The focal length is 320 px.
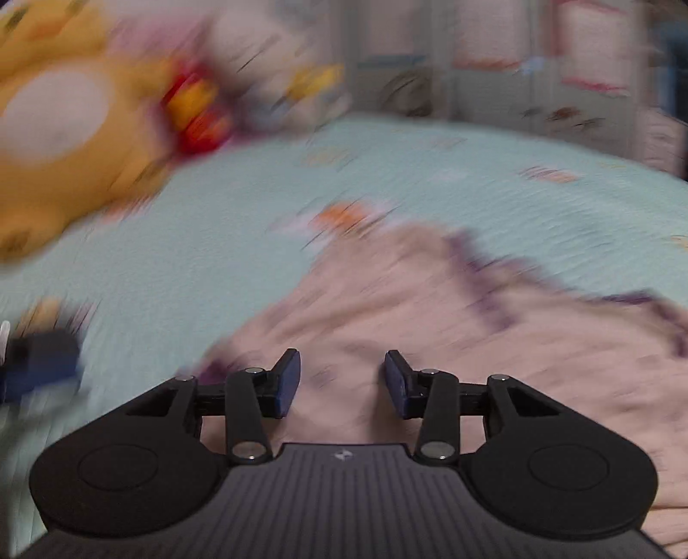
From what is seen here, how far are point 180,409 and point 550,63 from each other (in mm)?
2261

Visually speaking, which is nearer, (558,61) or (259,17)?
(259,17)

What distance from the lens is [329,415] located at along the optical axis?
14.3 cm

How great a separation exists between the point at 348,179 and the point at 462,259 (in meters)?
0.299

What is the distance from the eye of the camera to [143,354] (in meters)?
0.191

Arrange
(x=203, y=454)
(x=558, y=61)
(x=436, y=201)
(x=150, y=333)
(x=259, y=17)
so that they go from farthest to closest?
(x=558, y=61) > (x=259, y=17) > (x=436, y=201) > (x=150, y=333) > (x=203, y=454)

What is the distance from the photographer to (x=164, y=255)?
0.313m

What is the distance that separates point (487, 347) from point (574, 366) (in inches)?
2.47

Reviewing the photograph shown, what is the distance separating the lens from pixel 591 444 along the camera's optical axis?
0.155 feet

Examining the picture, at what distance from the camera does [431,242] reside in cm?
27.8

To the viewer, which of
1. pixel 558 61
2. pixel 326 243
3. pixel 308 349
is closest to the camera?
pixel 308 349

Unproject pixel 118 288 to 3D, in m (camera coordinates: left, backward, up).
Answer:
(0.226, -0.261, -0.008)

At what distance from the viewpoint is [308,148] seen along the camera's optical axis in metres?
0.764

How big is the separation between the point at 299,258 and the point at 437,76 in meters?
2.053

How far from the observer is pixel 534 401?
0.072 meters

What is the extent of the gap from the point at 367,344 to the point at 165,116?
89.7 centimetres

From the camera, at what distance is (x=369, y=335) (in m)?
0.192

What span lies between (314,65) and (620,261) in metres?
1.147

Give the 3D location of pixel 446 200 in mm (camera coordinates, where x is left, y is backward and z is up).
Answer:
(-138, -414, 109)

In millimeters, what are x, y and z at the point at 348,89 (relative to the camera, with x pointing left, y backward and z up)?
(-17, -2031, 1387)

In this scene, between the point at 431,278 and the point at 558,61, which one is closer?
the point at 431,278

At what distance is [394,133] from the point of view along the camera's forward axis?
921 millimetres

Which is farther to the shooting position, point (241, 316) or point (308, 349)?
point (241, 316)
